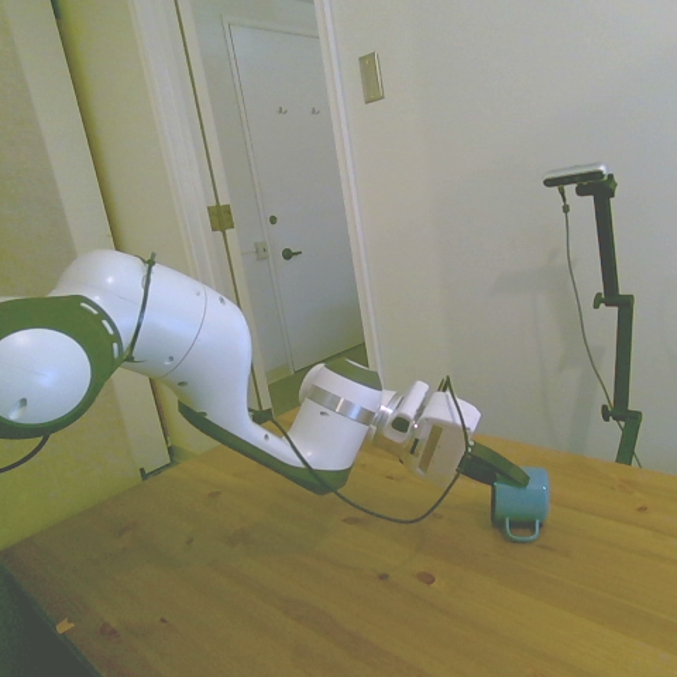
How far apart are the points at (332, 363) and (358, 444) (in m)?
0.113
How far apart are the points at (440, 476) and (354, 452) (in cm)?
18.1
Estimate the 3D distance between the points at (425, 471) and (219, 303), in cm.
43.5
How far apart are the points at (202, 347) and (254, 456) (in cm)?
16.2
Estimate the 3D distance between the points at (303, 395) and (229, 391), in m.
0.229
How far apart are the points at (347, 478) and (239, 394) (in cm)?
20.6
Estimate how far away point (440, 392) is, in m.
0.760
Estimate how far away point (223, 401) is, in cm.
59.2
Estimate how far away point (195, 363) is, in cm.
55.2
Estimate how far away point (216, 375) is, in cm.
57.2
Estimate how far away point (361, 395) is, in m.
0.712
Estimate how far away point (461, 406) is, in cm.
74.3
